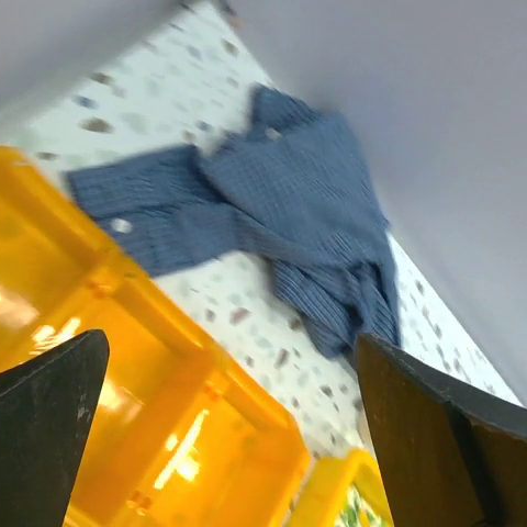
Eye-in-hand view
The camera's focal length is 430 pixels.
Input: what's the side-to-side gap from the fingers to the divided yellow tray located at [7, 271]
I need it in inches. Roughly is fine. Format: JSON Count right as positive.
Output: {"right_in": -7}
Input: Would the divided yellow tray located at [7, 271] remain out ahead of the end effector after it moves 4 inches forward? Format: JSON
Output: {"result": true}
